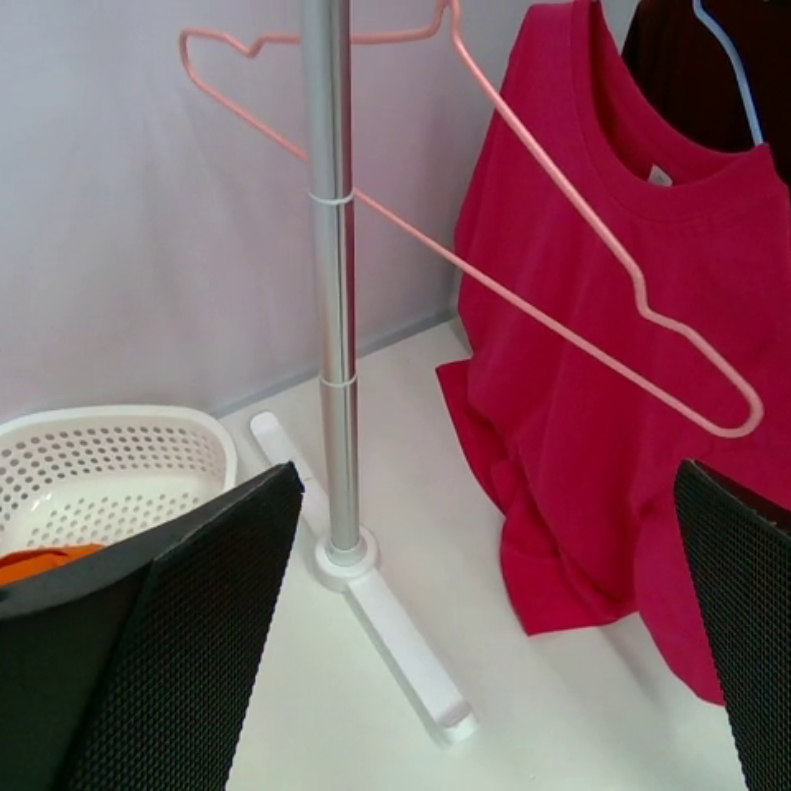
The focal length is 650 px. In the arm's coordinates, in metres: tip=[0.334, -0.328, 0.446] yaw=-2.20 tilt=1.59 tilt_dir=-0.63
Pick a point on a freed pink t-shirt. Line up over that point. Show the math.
Freed pink t-shirt: pixel (572, 449)
Going straight down, the gripper lands: below the picture
Gap right in the picture: about 0.086 m
Gap up in the picture: about 0.228 m
Picture right, in the arm's axes = (cos(yaw), sin(yaw)) = (cos(-2.20), sin(-2.20)) = (-0.589, -0.808)
Picture up, in the arm's axes = (-sin(yaw), cos(yaw)) = (0.808, -0.589)
Move = gap right * picture right + gap up * picture up = 0.086 * (-0.589, -0.808) + 0.228 * (0.808, -0.589) = (0.134, -0.204) m
New position = tip + move = (0.334, -0.328) + (0.134, -0.204) = (0.468, -0.532) m
Distance to move = sqrt(0.134^2 + (-0.204)^2) = 0.244 m
Lined up already (within 0.02 m)? 0.244 >= 0.02, so no
